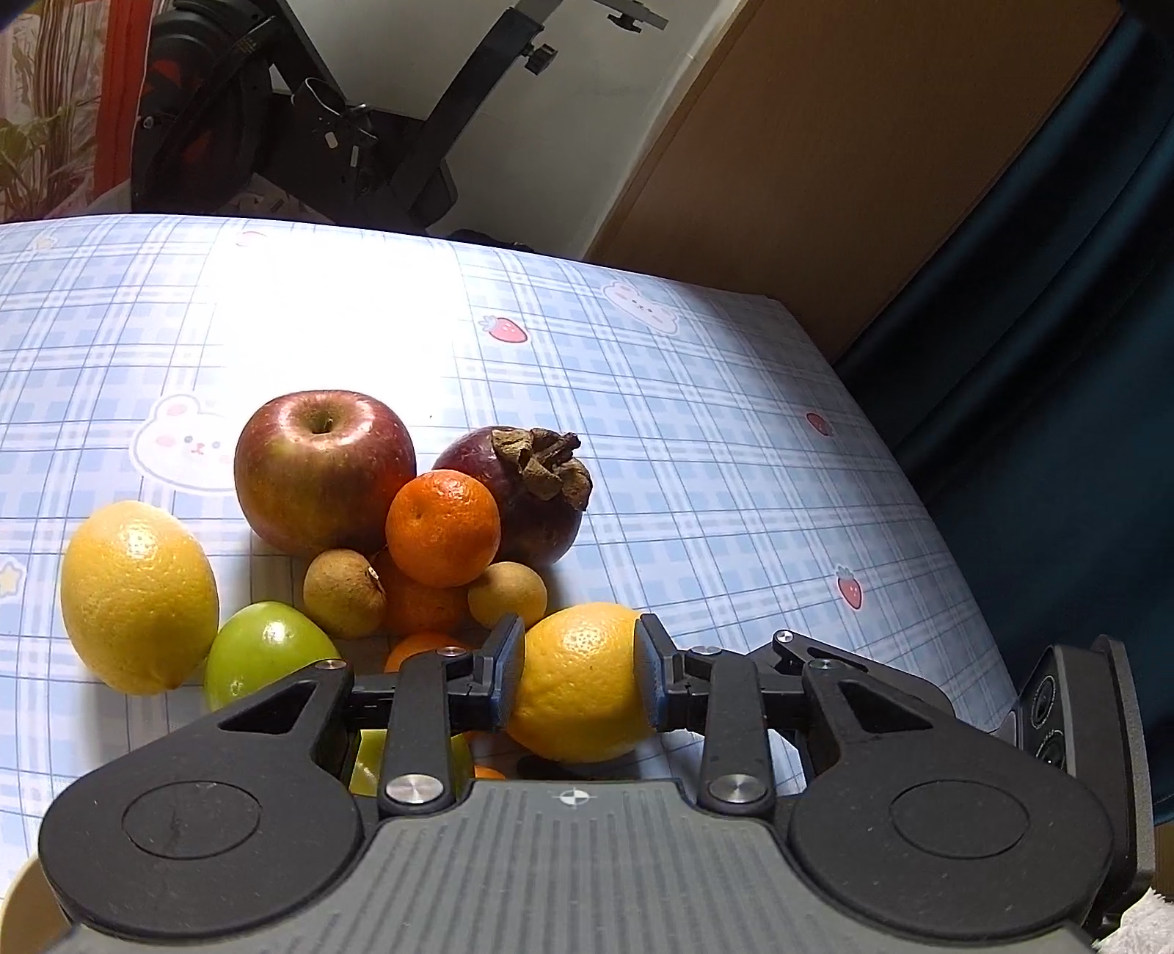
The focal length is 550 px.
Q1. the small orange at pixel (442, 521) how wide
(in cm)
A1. around 3.6 cm

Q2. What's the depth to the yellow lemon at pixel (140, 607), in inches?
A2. around 4.5 in

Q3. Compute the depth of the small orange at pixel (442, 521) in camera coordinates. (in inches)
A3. around 6.3 in

